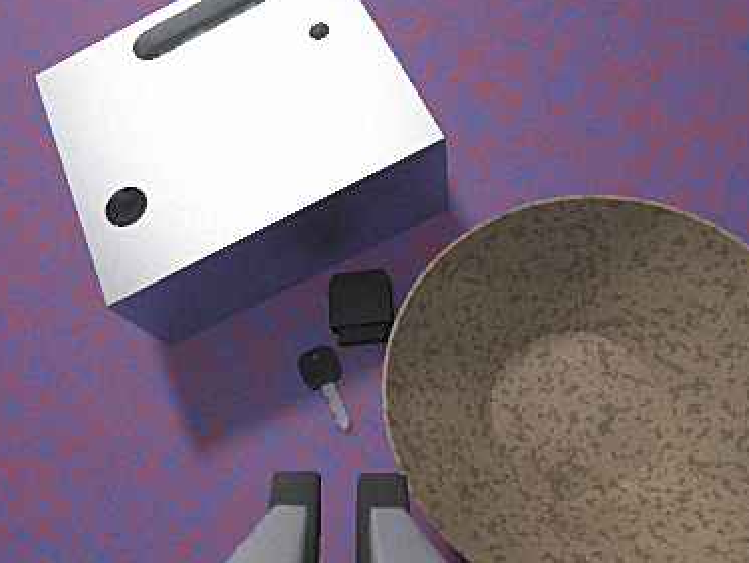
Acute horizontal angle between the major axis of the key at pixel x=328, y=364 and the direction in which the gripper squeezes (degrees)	66
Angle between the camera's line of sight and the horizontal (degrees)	66
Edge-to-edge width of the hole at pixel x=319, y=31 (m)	0.01
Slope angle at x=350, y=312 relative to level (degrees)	1
